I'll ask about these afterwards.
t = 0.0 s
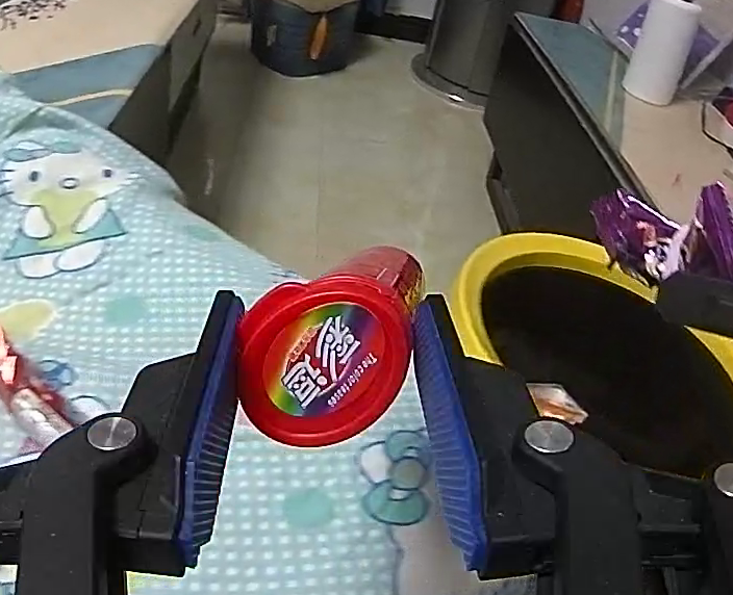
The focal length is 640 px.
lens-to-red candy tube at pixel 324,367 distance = 11 centimeters
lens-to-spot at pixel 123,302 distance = 31 centimeters
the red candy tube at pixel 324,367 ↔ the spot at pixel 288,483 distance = 15 centimeters
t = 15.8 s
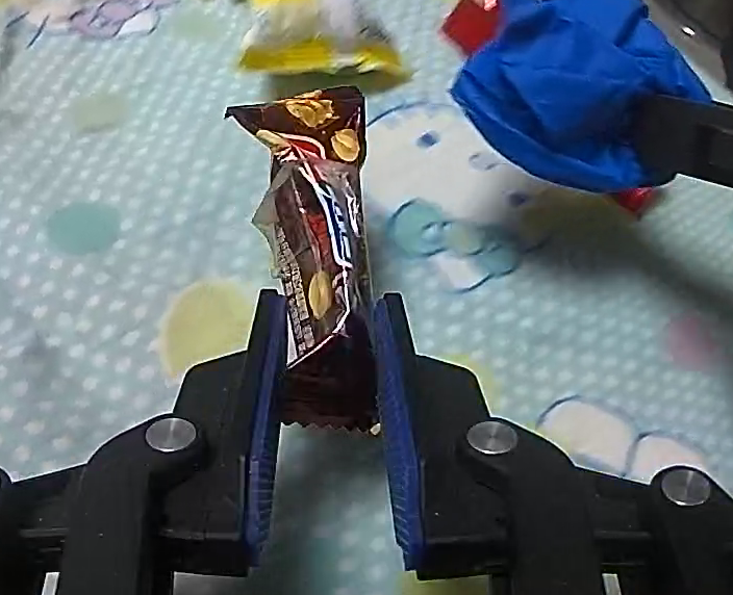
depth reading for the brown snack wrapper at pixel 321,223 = 12 centimeters
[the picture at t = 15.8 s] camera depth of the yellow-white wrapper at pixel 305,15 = 19 centimeters
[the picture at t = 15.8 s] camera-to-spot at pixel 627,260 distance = 20 centimeters
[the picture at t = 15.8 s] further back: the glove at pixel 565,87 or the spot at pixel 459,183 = The spot at pixel 459,183
